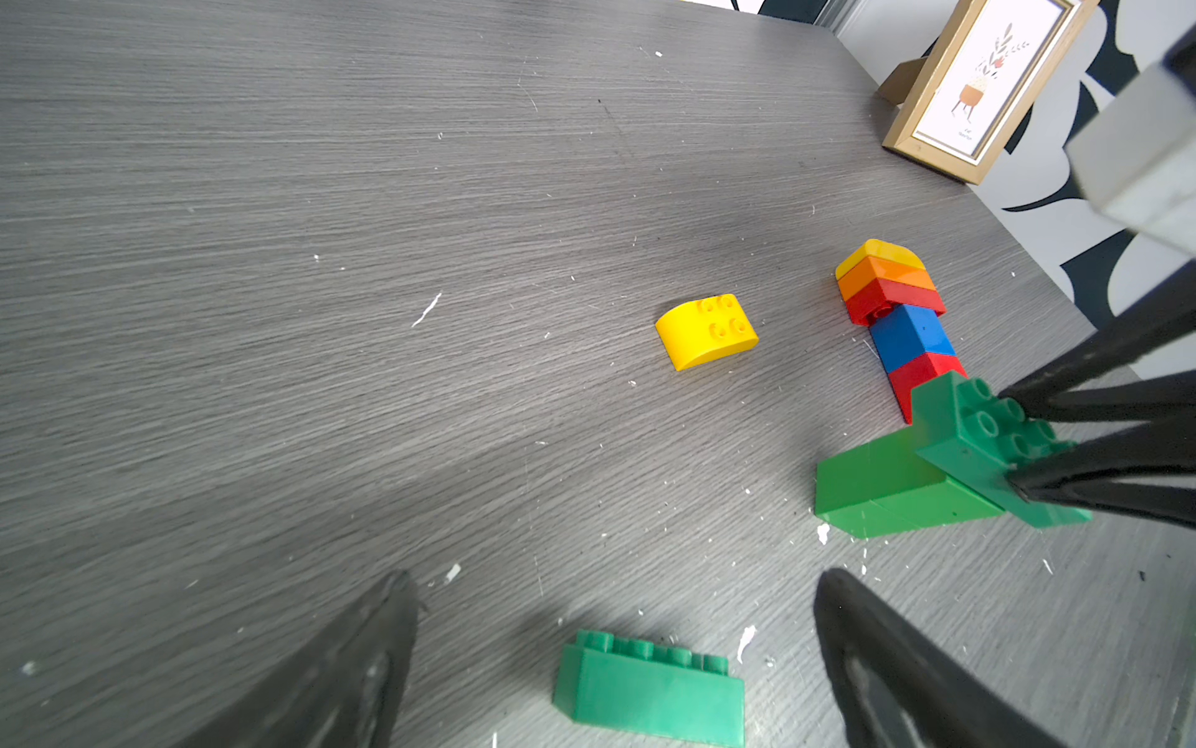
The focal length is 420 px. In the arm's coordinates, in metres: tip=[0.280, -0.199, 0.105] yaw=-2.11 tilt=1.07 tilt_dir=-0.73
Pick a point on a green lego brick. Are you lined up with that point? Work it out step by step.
Green lego brick: pixel (978, 437)
Where the gripper would land if lowered vertically: (534, 617)
Offset right in the image ≈ 0.140 m
Offset up in the image ≈ 0.050 m
Image right, in the arm's axes = (cos(yaw), sin(yaw)) = (cos(-2.11), sin(-2.11)) = (-0.513, -0.858)
Image up, in the arm's axes = (-sin(yaw), cos(yaw)) = (0.858, -0.513)
Move = offset right × image right + offset up × image up = 0.140 × (-0.513, -0.858) + 0.050 × (0.858, -0.513) = (-0.029, -0.146) m
Goal = tip + move = (0.280, -0.199) + (-0.029, -0.146) = (0.251, -0.345) m
Length of the move = √((-0.029)² + (-0.146)²) = 0.149 m
Lined up (within 0.02 m)? 0.149 ≥ 0.02, so no
